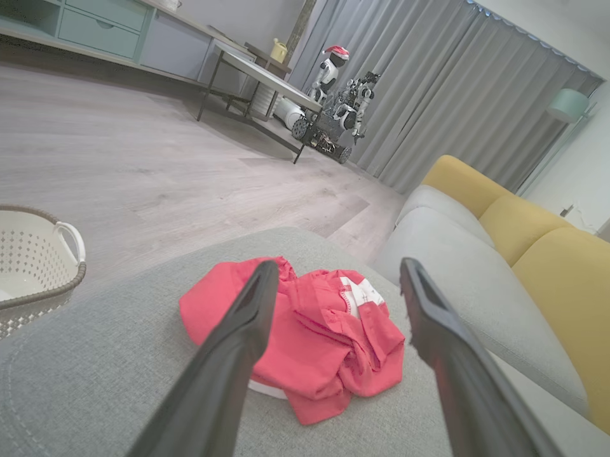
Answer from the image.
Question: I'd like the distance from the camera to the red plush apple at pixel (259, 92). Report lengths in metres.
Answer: No red plush apple in view.

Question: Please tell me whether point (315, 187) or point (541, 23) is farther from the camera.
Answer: point (541, 23)

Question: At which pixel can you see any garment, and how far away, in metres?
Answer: (318, 337), 0.27m

